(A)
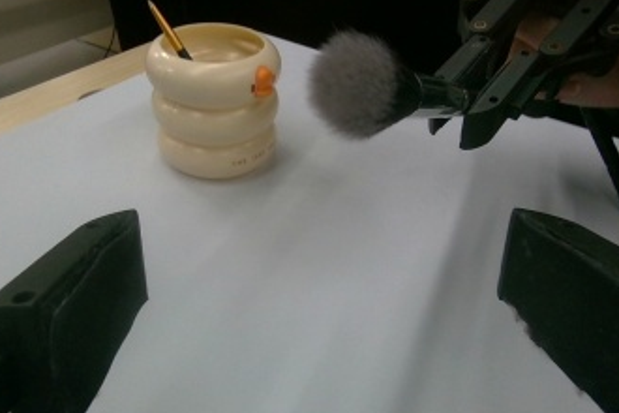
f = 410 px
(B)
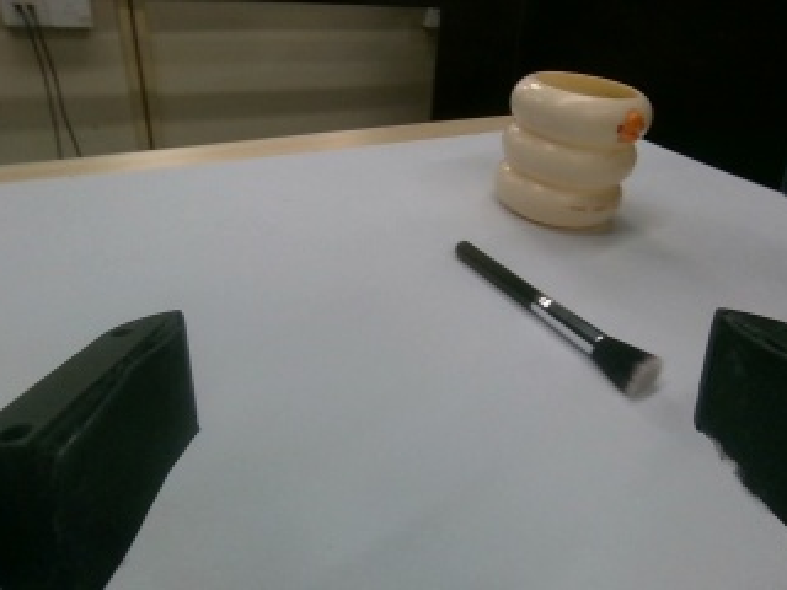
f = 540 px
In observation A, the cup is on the left.
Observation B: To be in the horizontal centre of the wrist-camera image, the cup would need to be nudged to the left.
